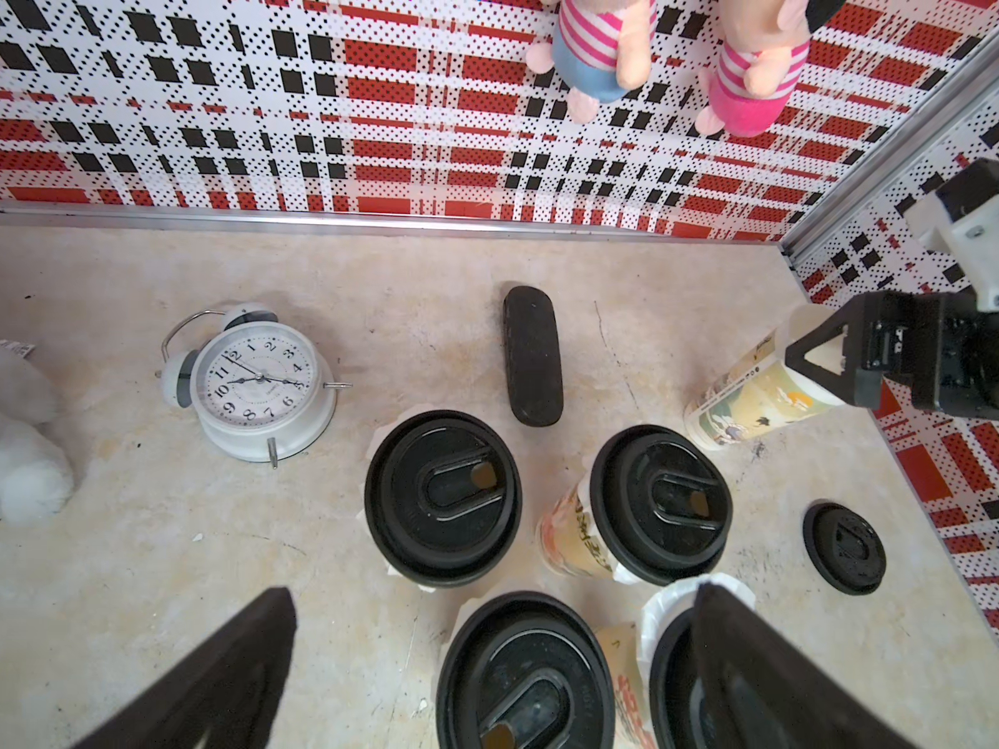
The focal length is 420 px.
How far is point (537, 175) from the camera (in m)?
0.574
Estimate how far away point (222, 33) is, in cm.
37.6
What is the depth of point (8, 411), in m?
0.317
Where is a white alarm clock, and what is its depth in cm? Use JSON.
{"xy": [258, 388], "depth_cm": 36.9}
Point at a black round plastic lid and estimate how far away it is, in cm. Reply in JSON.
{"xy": [658, 490], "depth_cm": 25.1}
